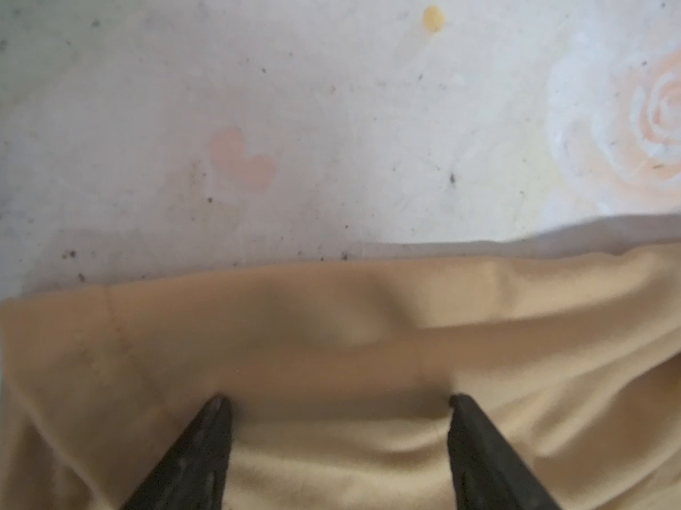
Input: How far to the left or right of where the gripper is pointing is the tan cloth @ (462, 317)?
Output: Right by 0.035 m.
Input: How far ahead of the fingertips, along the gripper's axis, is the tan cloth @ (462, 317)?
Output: Approx. 0.022 m.
